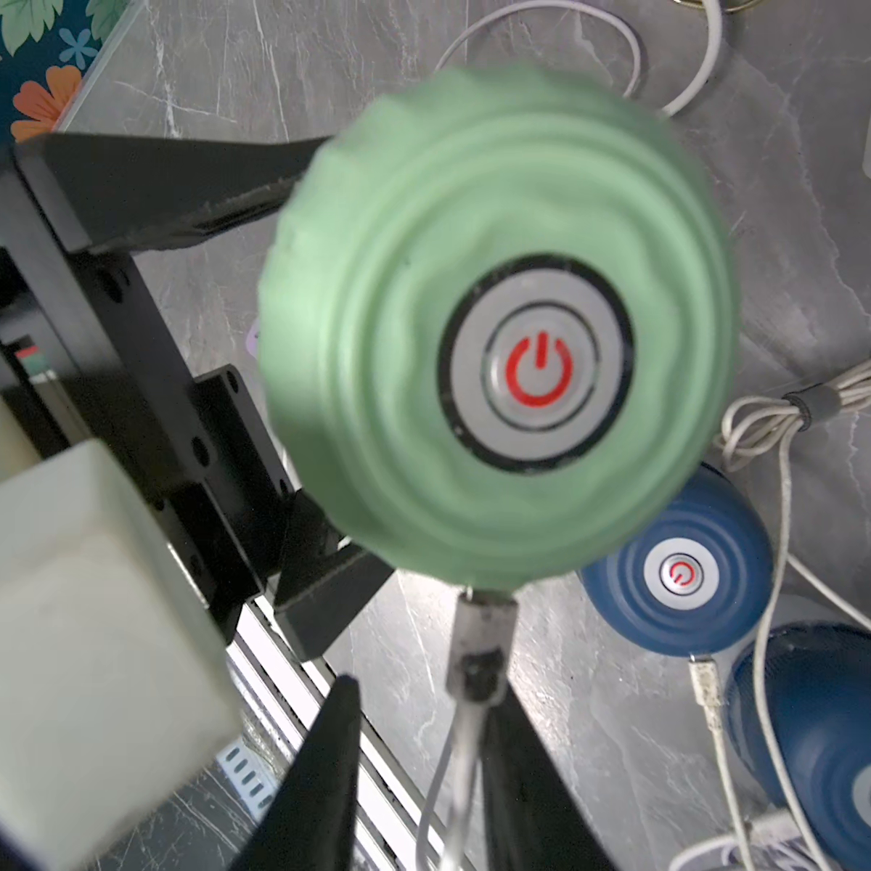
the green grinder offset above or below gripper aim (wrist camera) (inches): 3 up
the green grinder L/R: right
